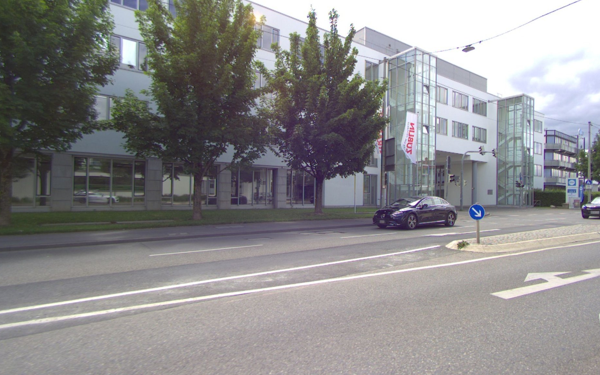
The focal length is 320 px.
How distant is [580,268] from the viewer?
6.14 m

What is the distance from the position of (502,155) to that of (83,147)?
46.9 metres

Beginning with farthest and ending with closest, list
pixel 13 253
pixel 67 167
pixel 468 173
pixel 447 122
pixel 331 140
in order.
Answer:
pixel 468 173, pixel 447 122, pixel 67 167, pixel 331 140, pixel 13 253

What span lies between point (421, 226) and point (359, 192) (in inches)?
651

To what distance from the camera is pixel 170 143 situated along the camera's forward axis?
1428 cm

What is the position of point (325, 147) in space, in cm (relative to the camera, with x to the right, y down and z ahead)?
(147, -218, 1825)

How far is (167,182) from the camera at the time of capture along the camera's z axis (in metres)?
27.1

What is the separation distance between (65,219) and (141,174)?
1067 centimetres

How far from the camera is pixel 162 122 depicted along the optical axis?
14.4 metres

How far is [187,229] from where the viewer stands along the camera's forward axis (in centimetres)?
1291

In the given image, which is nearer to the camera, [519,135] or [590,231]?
[590,231]

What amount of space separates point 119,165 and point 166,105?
1467 centimetres

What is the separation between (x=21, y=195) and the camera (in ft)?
73.0

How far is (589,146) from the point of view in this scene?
42951 mm

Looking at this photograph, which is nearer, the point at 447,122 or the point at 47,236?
the point at 47,236

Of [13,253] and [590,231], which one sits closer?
[13,253]

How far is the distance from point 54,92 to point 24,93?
0.90 metres

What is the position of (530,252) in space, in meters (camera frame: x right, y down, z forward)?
(5.68, 1.55, 7.78)

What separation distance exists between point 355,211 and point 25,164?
23044 mm

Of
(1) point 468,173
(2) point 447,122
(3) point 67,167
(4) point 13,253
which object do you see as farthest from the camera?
(1) point 468,173

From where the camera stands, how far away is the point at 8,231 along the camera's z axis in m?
10.8

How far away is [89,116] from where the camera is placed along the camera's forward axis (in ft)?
41.3

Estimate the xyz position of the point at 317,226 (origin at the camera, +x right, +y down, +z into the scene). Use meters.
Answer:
(0.82, 1.76, 14.83)
